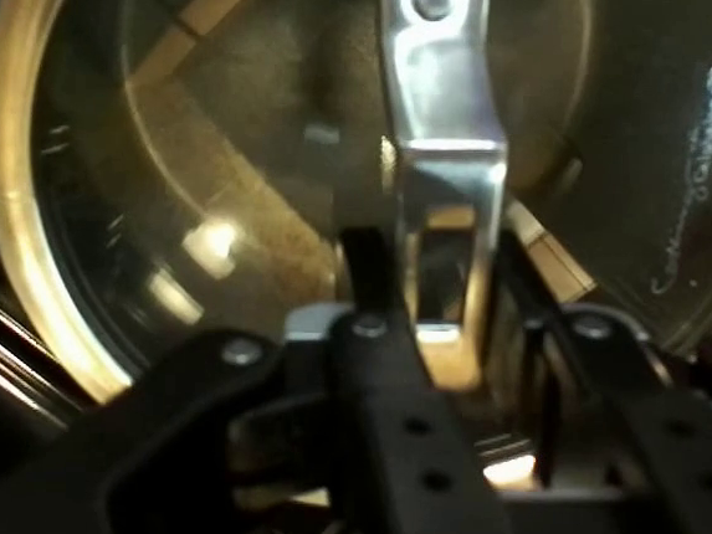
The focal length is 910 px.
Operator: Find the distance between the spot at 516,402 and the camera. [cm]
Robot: 15.1 centimetres
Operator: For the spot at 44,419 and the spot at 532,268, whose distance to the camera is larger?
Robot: The spot at 44,419
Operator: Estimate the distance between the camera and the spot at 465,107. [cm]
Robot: 14.4 centimetres
